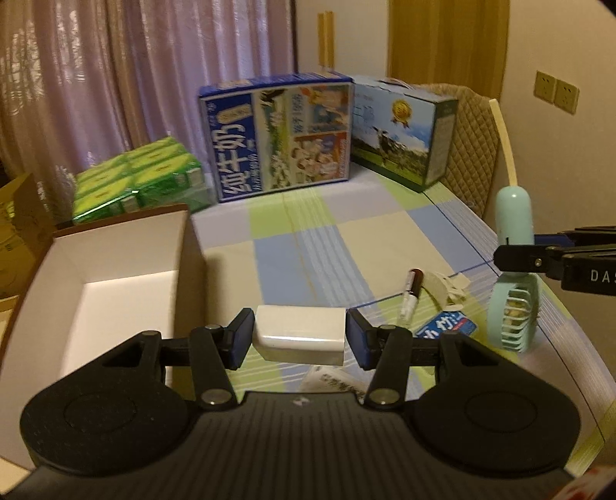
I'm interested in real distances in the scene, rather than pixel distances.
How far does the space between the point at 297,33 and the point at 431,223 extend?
1.178 meters

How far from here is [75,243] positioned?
34.0 centimetres

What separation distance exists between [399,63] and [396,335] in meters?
0.743

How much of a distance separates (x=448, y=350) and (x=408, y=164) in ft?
1.797

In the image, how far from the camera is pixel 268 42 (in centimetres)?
115.8

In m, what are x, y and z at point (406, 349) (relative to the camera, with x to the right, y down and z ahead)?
(0.034, 0.034, 0.083)

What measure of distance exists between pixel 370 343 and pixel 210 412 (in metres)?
0.067

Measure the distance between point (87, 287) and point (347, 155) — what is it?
0.557m

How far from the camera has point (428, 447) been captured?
41 millimetres

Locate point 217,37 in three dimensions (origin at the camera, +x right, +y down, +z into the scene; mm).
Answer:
(-391, -957, 1044)

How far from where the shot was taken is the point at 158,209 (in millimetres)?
352

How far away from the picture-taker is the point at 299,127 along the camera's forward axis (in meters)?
0.499

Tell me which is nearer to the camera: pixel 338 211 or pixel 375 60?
pixel 338 211

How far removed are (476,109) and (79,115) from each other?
171.9cm

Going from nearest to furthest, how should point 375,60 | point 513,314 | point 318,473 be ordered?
point 318,473
point 513,314
point 375,60

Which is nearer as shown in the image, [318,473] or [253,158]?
[318,473]

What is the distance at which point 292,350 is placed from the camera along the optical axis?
140 mm

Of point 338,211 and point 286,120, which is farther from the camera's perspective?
point 338,211

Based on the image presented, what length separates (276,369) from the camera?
0.306 m

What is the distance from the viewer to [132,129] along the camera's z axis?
1.145m

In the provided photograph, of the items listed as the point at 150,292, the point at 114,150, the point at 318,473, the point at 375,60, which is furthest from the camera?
the point at 114,150

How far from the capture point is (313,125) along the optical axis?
0.504m

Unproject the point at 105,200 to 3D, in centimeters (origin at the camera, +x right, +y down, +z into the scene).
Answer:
(-34.3, -7.4, 41.4)
